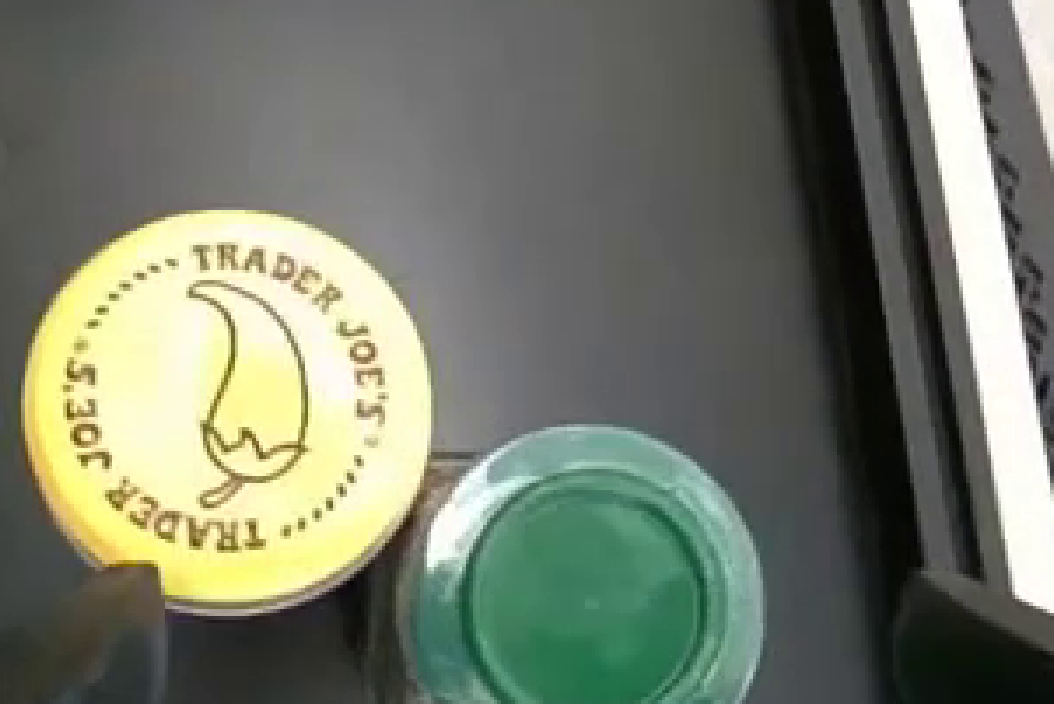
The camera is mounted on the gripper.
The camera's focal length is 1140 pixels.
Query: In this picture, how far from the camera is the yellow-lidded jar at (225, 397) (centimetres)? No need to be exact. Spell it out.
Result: thirteen centimetres
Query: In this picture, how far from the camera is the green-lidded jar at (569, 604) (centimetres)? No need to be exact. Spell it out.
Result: thirteen centimetres
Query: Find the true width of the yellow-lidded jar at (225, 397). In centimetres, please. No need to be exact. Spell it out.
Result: five centimetres
